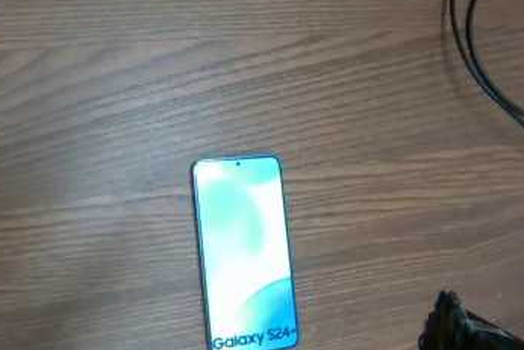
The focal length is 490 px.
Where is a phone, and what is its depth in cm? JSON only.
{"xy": [240, 205], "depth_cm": 39.8}
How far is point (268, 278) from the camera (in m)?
0.40
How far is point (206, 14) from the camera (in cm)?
41.8
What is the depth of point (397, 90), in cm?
45.8
